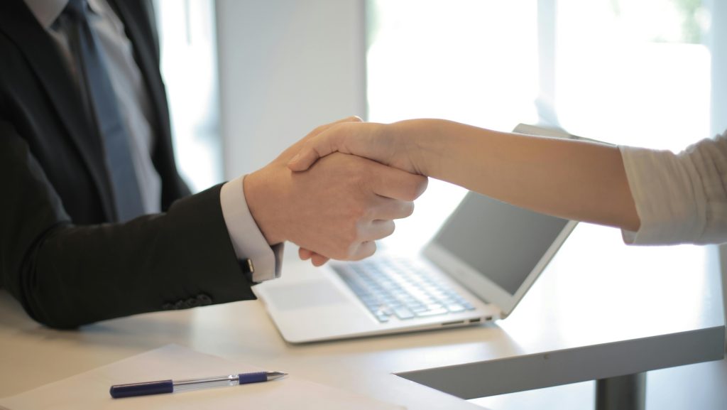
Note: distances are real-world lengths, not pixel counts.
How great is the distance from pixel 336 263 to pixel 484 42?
2.25 meters

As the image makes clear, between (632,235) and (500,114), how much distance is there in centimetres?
245

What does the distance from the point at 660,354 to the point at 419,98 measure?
2.64 metres

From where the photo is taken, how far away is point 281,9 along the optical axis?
3.36 metres

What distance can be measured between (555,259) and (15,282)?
0.86 meters

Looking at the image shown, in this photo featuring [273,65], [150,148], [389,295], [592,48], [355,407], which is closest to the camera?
[355,407]

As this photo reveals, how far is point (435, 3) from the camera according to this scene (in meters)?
3.30

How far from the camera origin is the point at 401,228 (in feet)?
11.0

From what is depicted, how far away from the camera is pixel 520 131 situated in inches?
36.1

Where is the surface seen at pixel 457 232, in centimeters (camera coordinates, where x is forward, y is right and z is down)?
(109, 15, 4)

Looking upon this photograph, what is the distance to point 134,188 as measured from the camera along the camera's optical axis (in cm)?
130

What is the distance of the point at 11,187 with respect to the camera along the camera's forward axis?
91 cm

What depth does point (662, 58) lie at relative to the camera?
1.88 meters

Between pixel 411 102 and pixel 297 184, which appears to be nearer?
pixel 297 184

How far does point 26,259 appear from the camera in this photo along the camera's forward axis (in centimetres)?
91

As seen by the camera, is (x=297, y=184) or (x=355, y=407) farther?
(x=297, y=184)

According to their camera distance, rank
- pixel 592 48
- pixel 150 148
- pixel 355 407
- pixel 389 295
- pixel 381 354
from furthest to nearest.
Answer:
pixel 592 48 → pixel 150 148 → pixel 389 295 → pixel 381 354 → pixel 355 407

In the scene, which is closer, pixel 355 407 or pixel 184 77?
pixel 355 407

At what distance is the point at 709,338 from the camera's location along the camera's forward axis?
842 millimetres

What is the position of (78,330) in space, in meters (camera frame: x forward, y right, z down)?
(0.90, -0.38, 0.17)

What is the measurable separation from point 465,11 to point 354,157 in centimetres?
254

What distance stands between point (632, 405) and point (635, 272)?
27 centimetres

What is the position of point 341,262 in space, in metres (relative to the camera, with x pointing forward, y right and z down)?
(1.16, -0.04, 0.10)
